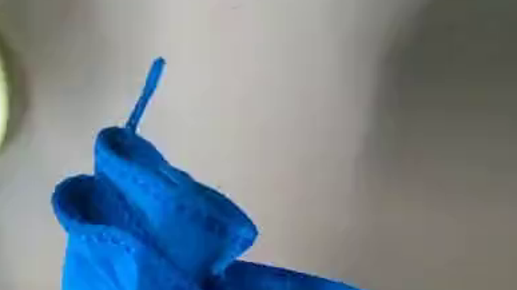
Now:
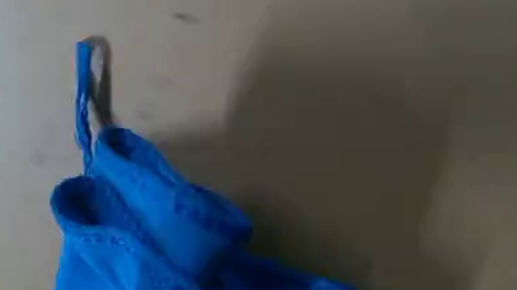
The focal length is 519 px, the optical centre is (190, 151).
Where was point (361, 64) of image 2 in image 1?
out of view
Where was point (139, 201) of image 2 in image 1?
moved
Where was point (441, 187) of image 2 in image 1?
out of view
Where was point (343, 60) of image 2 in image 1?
out of view
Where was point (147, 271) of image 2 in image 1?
moved
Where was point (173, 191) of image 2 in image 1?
moved
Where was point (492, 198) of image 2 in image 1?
out of view
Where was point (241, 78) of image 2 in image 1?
out of view
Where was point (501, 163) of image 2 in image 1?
out of view
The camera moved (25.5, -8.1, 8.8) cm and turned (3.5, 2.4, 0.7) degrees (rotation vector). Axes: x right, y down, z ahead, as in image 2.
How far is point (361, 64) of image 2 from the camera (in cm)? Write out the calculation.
Match in image 1: out of view, so can't triangulate
Depth ≈ 19.9 cm
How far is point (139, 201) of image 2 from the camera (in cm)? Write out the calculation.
Match in image 1: it moved, so can't triangulate
Depth ≈ 13.3 cm
